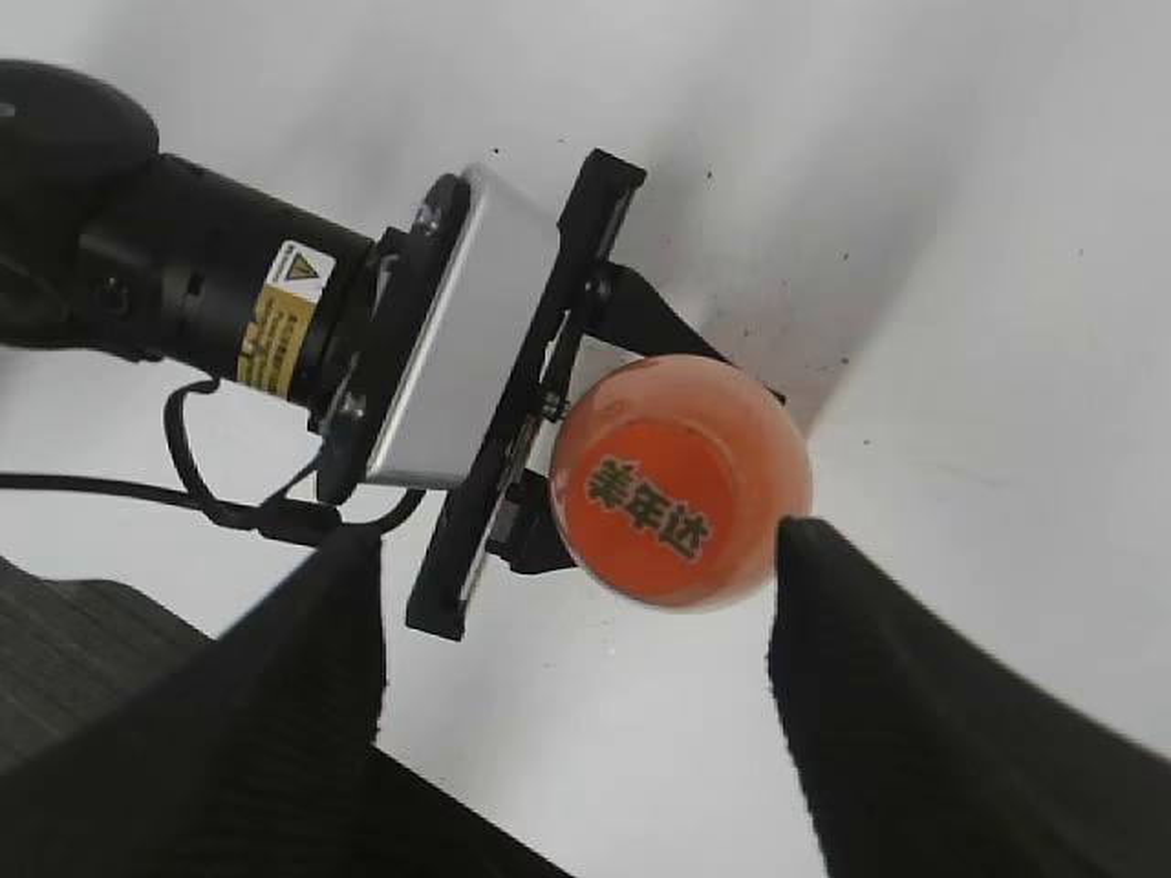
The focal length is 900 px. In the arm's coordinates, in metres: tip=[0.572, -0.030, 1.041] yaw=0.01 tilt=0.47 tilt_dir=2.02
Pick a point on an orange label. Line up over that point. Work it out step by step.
Orange label: pixel (652, 489)
Going straight down, the gripper lands at: (611, 559)
Gap right in the image ≈ 0.007 m
Gap up in the image ≈ 0.012 m
Image right, in the arm's axes = (cos(yaw), sin(yaw)) = (cos(0.01), sin(0.01)) = (1.000, 0.010)
Image up, in the arm's axes = (-sin(yaw), cos(yaw)) = (-0.010, 1.000)
Move = gap right × image right + gap up × image up = 0.007 × (1.000, 0.010) + 0.012 × (-0.010, 1.000) = (0.007, 0.012) m
New position = tip + move = (0.572, -0.030) + (0.007, 0.012) = (0.579, -0.018) m
Distance to move = √(0.007² + 0.012²) = 0.014 m
Lined up before moving (within 0.02 m)? 0.014 < 0.02, so yes
